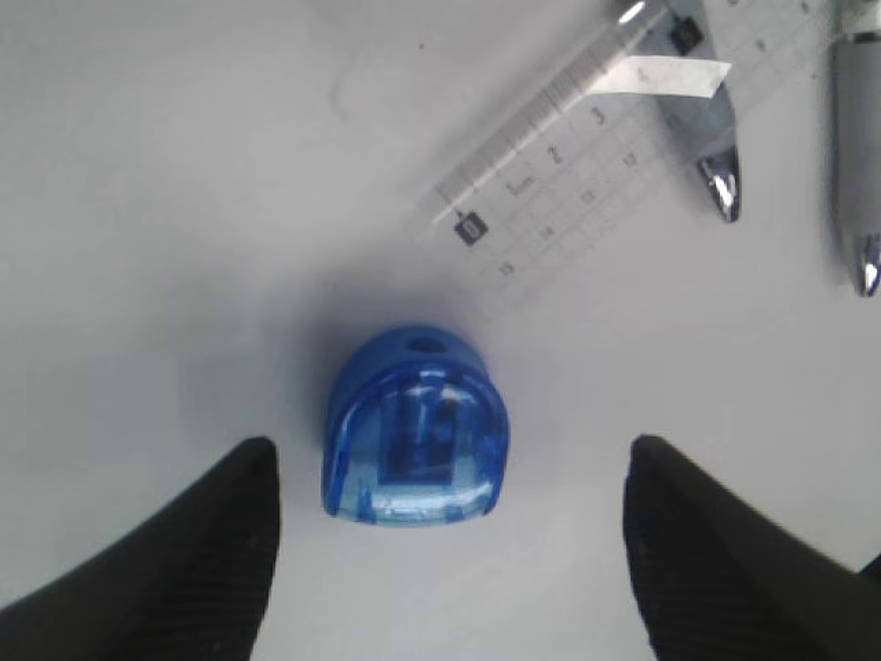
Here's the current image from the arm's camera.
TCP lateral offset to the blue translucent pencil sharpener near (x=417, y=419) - left 7 millimetres
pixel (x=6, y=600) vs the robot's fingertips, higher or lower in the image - lower
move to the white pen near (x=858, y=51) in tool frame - right 77 millimetres, up 72 millimetres, forward 38 millimetres
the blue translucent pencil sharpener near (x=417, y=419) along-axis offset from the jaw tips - 11 millimetres
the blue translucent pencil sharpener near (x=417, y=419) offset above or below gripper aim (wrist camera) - up 7 millimetres
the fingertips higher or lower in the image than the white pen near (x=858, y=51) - lower
